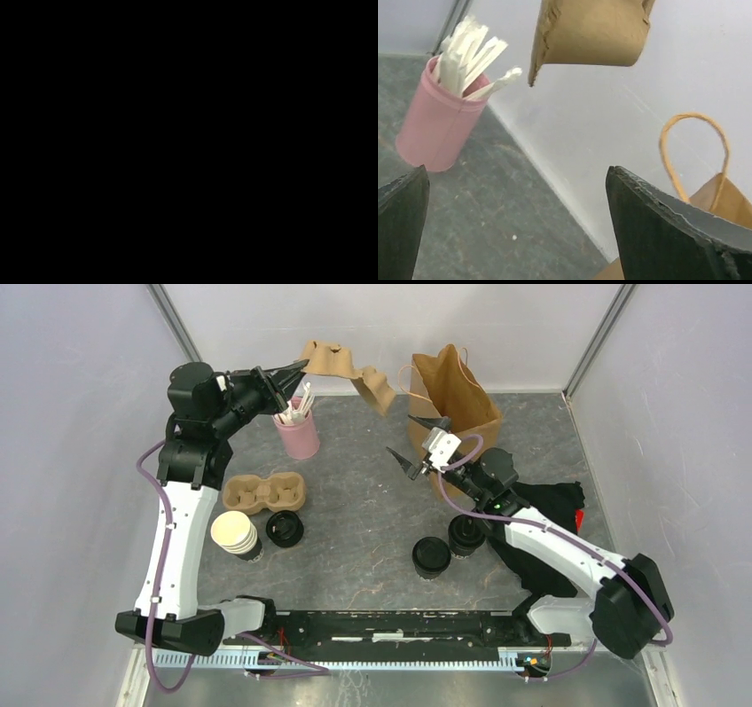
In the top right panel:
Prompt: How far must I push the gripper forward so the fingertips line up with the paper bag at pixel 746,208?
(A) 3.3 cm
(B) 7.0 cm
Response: B

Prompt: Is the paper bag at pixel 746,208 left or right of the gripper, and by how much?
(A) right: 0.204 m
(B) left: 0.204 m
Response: A

